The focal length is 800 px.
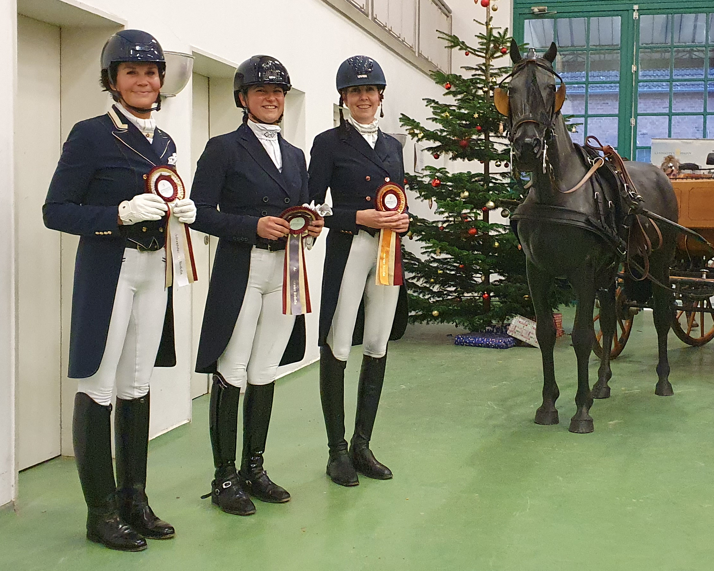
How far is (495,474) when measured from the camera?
12.2ft

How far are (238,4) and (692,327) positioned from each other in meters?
5.23

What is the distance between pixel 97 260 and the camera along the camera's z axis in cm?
265

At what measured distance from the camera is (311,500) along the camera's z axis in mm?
3299

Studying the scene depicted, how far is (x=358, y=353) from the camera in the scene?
707 centimetres

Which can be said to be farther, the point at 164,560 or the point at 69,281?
the point at 69,281

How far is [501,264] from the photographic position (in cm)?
759

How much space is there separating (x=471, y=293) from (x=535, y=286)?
10.5ft

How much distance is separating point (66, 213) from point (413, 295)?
5.43 m

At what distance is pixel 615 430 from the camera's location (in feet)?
14.7

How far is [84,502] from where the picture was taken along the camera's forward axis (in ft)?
10.8

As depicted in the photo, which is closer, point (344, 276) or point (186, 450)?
point (344, 276)

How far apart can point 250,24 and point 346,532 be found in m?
3.64

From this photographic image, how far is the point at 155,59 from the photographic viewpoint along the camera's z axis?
268 cm

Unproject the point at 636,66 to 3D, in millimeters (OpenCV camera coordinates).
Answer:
(3900, -3056, 11133)

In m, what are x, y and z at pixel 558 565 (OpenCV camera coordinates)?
(0.68, 0.94, 2.68)

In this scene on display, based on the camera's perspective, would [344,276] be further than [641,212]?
No

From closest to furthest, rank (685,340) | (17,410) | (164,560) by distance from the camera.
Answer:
(164,560) → (17,410) → (685,340)

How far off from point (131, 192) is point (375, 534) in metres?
1.50

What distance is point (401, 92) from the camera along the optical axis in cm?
929

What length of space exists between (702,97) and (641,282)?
20.7 feet

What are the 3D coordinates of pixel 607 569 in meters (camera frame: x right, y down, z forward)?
(0.83, 0.94, 2.65)

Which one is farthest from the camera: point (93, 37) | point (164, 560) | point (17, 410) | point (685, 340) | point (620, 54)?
point (620, 54)
